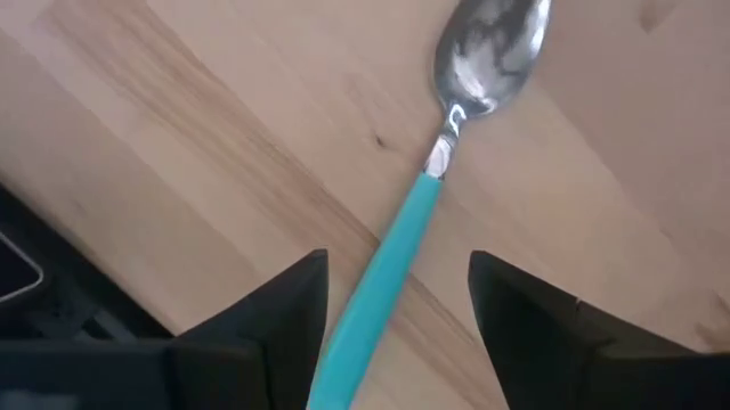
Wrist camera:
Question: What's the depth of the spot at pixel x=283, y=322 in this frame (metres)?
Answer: About 0.069 m

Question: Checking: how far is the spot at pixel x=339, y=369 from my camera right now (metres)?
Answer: About 0.150 m

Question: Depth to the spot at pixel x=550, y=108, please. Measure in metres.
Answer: About 0.157 m

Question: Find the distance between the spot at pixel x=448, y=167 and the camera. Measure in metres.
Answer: About 0.158 m

